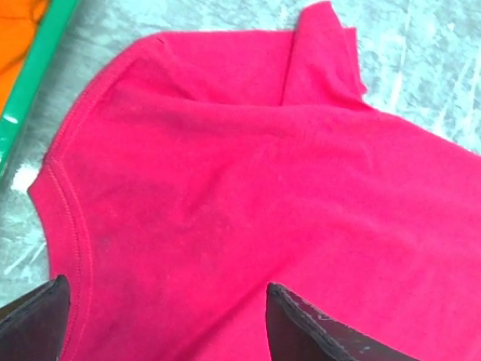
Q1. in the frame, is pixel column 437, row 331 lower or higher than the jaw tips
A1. Lower

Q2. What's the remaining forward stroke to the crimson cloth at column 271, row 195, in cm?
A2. Approximately 16.4 cm

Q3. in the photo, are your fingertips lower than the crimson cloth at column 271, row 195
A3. Yes

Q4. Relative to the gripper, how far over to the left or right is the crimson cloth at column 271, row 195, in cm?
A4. Right: 7.5 cm

